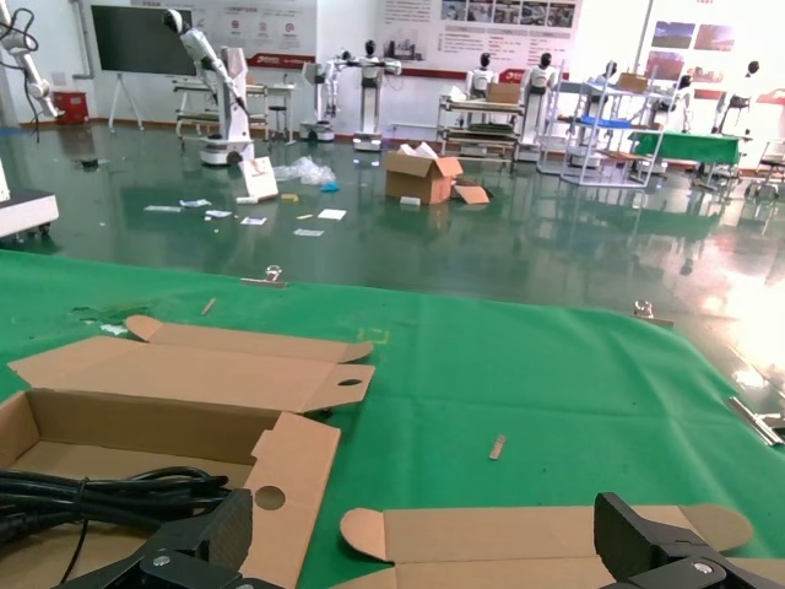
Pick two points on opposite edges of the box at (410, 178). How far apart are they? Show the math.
Physical size ≈ 57.0 cm
Opposite edges: (387, 177), (451, 181)
Size in the image = √((451 − 387)² + (181 − 177)²) = 64 px
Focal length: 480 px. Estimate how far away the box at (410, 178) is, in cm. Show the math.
Depth = focal length × physical size / size in the image = 480 × 57.0 / 64 = 427.5 cm
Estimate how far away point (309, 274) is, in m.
2.778
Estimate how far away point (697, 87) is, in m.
5.112
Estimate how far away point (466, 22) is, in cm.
537.6
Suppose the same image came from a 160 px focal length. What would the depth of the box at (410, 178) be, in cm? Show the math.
Depth = focal length × physical size / size in the image = 160 × 57.0 / 64 = 142.5 cm
